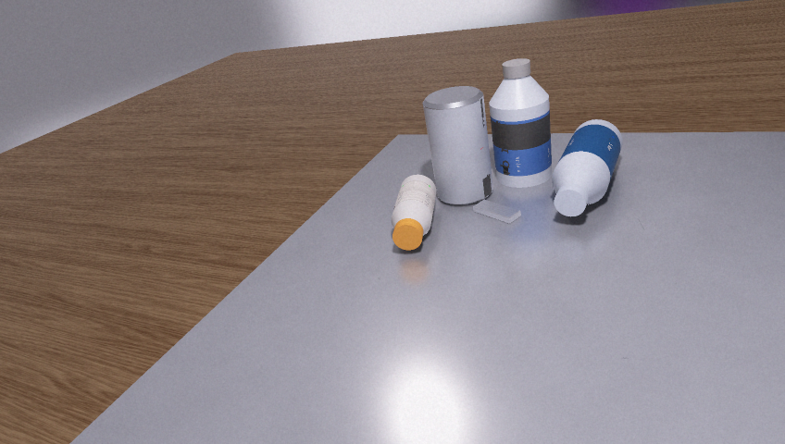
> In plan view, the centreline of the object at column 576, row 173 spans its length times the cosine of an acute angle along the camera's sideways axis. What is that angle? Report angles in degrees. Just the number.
62
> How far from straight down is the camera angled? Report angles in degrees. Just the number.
61
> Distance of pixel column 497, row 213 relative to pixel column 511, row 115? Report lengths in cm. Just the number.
11.0
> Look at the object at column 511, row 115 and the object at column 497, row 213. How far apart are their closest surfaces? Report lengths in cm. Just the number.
4.8
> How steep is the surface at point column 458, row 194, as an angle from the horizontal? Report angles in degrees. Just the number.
90
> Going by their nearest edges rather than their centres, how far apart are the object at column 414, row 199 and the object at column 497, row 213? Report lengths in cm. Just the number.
4.3
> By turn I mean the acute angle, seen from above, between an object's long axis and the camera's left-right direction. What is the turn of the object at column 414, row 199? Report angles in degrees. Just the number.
81
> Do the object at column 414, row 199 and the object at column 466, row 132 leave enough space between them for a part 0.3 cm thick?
Yes
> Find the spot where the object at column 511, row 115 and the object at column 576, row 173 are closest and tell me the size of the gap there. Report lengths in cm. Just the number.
1.6
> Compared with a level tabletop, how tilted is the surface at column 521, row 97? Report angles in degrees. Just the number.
53
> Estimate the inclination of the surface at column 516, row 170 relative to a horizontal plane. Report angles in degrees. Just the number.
90
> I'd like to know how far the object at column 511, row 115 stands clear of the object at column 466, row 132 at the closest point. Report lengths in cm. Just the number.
1.3
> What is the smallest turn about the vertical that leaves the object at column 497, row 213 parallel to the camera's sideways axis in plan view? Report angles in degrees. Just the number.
50
